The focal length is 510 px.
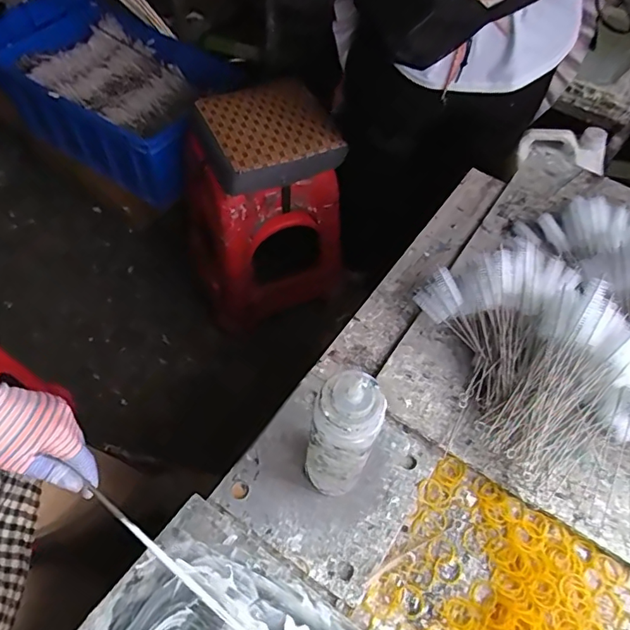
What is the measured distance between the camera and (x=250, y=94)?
3.668 ft

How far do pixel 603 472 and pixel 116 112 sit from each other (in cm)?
134.0

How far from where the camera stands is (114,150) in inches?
50.44

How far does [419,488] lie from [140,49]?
1362 millimetres

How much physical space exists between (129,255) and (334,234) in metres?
0.685

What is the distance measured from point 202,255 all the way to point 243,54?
22.78 inches

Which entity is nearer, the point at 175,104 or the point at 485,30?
the point at 485,30

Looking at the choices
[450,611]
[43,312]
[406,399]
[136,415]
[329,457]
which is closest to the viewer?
[329,457]

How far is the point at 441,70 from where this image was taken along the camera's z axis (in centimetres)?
77.8

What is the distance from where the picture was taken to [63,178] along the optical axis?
1637mm

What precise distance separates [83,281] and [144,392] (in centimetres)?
43.4

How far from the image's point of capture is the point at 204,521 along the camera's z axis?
541mm

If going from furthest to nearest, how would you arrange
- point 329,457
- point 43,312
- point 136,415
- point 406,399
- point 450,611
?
point 43,312, point 136,415, point 406,399, point 450,611, point 329,457

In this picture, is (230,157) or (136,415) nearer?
(230,157)

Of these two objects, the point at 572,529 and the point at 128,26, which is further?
the point at 128,26

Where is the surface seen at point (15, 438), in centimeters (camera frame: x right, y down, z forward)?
(-27.9, 11.5, 47.0)

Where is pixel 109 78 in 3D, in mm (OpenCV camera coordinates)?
(-555, -638, 1362)

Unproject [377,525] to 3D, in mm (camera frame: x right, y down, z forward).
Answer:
(67, 227, 543)

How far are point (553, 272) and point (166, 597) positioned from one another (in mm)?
540

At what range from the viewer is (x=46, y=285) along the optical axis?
1480 mm

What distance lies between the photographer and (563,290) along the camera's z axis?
21.90 inches

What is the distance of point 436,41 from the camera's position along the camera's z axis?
0.699m

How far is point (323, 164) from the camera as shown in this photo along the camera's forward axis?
1.069 m
